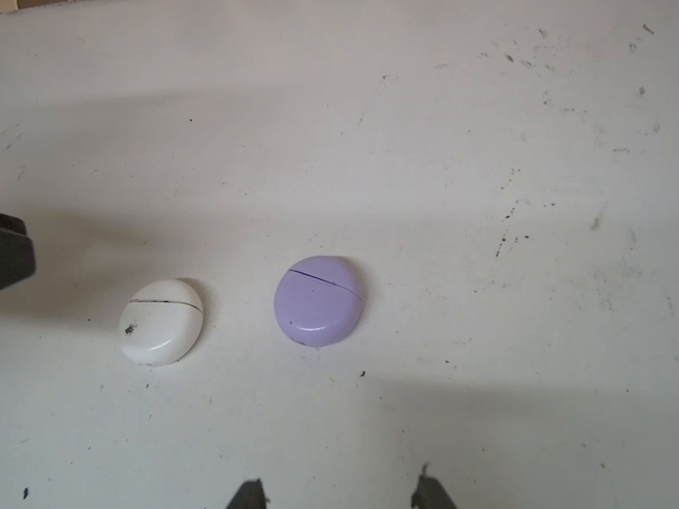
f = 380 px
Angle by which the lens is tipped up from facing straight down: 36 deg
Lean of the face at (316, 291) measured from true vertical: 85 deg
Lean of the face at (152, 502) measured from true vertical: 90 deg
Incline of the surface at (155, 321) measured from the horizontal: 6 deg
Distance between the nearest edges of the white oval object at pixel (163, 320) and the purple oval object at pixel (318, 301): 2 inches
